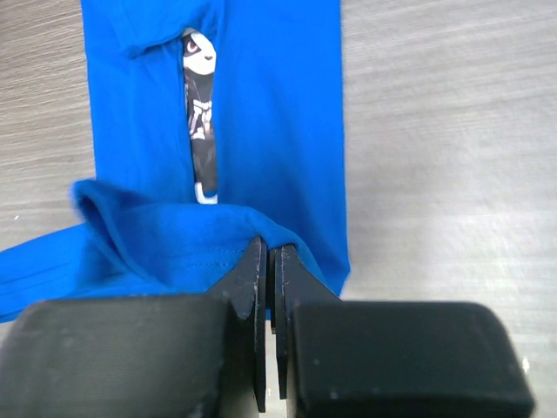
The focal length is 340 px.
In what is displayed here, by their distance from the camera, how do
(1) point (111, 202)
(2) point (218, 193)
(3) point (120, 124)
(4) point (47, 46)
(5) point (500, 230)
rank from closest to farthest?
(1) point (111, 202)
(5) point (500, 230)
(2) point (218, 193)
(3) point (120, 124)
(4) point (47, 46)

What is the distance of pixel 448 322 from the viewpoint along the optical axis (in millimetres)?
33

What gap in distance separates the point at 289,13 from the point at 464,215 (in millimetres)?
209

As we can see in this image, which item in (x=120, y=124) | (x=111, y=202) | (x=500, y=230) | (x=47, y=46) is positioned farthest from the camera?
(x=47, y=46)

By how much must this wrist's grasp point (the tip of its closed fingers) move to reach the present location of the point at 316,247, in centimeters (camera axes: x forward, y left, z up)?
(11.9, -3.1, -1.3)

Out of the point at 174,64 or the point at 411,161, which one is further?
the point at 174,64

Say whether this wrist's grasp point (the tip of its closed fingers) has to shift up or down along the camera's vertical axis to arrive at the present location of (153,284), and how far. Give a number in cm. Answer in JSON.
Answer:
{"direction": "down", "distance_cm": 2.0}

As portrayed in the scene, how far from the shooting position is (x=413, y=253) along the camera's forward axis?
25.5cm

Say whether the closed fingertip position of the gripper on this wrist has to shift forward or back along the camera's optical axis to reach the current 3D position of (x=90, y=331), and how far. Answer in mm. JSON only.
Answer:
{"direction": "back", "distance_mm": 117}

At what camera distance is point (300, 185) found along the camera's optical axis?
0.890 feet

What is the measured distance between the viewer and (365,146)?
265mm

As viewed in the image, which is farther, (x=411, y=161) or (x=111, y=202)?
(x=411, y=161)

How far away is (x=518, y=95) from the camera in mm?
236

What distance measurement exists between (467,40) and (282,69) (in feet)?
0.45

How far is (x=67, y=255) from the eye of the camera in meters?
0.20

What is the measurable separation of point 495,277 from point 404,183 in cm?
9.2

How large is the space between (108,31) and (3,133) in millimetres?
173

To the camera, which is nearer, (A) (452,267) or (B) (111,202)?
(B) (111,202)

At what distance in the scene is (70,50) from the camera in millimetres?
348

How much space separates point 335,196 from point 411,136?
7.2cm

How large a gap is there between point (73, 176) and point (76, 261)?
0.634ft

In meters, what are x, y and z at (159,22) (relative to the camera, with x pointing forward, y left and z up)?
(0.305, 0.108, 0.168)

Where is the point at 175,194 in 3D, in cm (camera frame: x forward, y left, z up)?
(30.4, 9.3, 1.2)

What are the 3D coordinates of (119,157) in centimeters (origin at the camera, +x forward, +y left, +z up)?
(32.3, 15.3, 4.9)

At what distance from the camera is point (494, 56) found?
240 mm

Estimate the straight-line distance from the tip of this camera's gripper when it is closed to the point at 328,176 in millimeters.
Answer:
131

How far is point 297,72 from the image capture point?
0.896 ft
